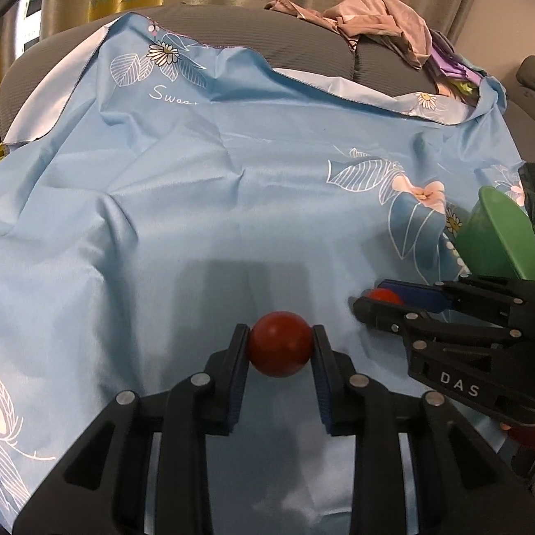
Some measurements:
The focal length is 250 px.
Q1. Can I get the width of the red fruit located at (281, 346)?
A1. About 2.8 centimeters.

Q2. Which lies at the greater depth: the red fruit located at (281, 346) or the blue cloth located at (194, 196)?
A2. The blue cloth.

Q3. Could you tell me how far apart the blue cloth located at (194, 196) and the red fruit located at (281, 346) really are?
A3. About 13.8 centimeters.

